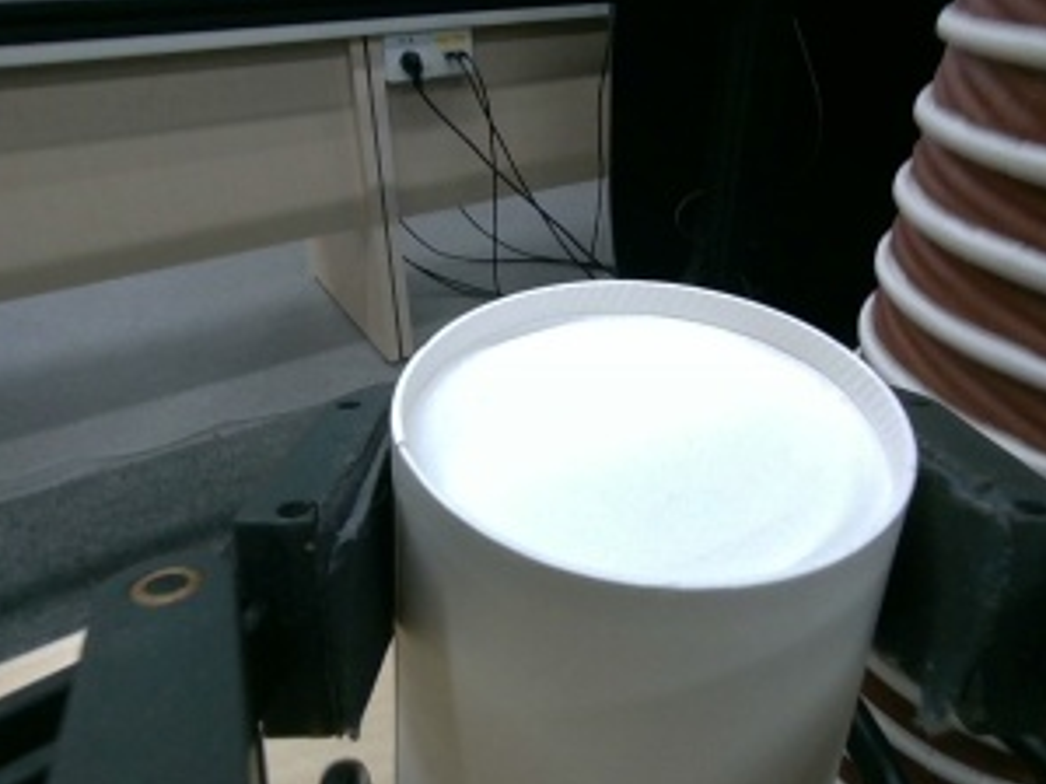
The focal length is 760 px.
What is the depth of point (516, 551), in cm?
6.6
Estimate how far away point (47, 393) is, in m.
1.573
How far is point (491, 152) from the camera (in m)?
1.479
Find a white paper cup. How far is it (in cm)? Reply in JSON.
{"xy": [652, 442], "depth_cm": 8.5}
